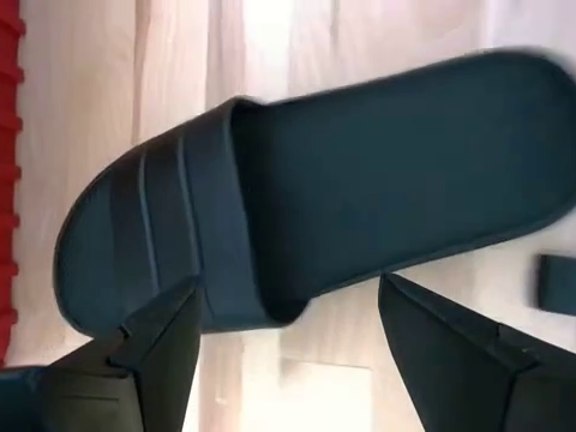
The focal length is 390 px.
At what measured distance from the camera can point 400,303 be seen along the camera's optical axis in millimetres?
96

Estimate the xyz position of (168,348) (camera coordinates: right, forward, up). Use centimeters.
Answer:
(-2.2, 6.8, -2.4)

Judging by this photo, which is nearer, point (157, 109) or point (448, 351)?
point (448, 351)

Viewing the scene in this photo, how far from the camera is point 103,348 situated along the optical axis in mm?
61

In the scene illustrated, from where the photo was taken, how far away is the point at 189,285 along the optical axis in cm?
9.4

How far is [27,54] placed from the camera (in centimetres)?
23.9

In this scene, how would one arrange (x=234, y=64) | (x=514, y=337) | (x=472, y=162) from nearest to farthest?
(x=514, y=337), (x=472, y=162), (x=234, y=64)

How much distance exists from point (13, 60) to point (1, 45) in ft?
0.04

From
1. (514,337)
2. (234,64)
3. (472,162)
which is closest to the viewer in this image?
(514,337)

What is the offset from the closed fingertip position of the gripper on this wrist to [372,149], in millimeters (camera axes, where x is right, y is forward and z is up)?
(34, 55, 48)

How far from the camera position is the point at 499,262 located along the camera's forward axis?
0.556 feet

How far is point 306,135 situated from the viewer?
0.17 metres

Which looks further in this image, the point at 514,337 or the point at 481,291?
the point at 481,291

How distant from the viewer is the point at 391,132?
0.537ft

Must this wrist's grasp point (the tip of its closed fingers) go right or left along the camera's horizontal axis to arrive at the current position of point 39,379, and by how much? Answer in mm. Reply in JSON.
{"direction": "left", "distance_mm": 23}

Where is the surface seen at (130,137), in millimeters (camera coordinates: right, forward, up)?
(-94, 225, 47)

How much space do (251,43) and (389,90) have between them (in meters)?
0.09

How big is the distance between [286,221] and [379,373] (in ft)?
0.29

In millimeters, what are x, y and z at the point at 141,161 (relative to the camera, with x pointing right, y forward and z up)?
(-68, 173, 25)

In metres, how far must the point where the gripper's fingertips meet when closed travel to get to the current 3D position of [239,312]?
0.05

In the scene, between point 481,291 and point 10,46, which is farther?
point 10,46

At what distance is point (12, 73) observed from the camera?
9.20 inches

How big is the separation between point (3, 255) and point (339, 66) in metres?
0.23

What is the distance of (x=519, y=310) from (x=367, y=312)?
0.203 ft

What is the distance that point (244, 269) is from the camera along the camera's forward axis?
155 mm

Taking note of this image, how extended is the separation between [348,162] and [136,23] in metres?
0.16

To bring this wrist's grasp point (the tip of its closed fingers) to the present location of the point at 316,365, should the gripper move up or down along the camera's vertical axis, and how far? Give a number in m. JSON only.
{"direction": "down", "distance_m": 0.054}
